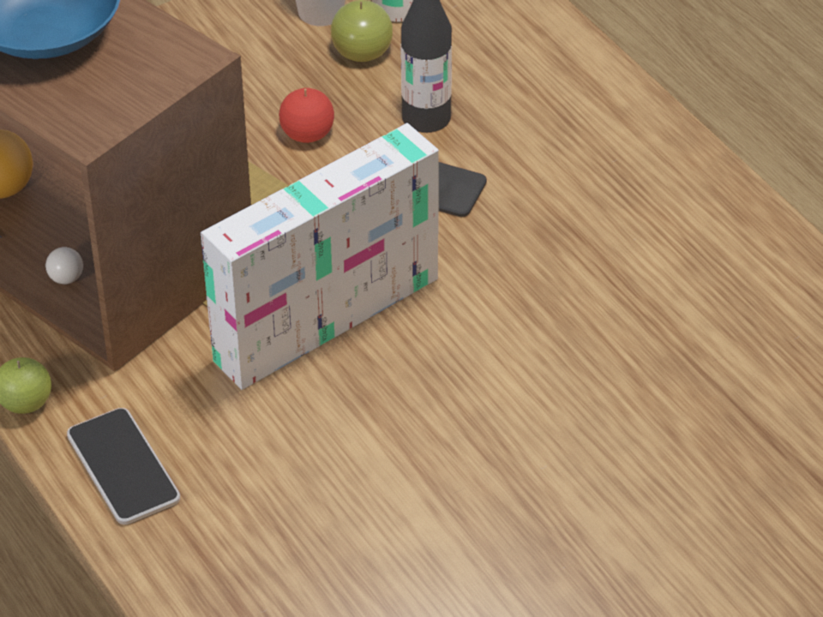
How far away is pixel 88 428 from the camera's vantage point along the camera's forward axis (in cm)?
263.6

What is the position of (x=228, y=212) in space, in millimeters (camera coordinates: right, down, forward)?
(-202, -106, 2720)

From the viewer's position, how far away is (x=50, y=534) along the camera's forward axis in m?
3.33

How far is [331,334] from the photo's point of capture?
8.951 feet

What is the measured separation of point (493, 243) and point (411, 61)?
0.24 m

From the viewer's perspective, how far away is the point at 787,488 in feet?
8.48

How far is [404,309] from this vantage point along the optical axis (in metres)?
2.77

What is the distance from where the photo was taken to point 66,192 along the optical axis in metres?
2.88

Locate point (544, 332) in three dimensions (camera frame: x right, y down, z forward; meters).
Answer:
(0.148, 0.027, 2.740)

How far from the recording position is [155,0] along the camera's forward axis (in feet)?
13.47

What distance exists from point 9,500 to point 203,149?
925 mm

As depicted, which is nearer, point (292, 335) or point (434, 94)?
point (292, 335)

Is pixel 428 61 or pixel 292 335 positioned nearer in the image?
pixel 292 335

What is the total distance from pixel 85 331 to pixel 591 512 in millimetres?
602

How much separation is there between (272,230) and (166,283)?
0.18m

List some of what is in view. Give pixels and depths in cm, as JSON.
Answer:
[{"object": "box", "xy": [321, 254], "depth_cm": 263.1}, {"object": "phone", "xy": [123, 465], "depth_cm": 260.0}]

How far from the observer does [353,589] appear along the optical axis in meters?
2.50
